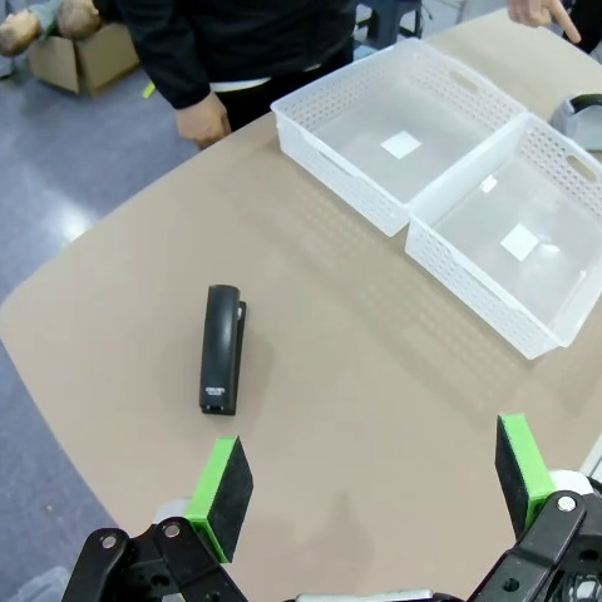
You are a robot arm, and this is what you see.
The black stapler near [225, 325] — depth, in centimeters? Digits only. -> 40.3
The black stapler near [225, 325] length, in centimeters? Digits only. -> 11.6
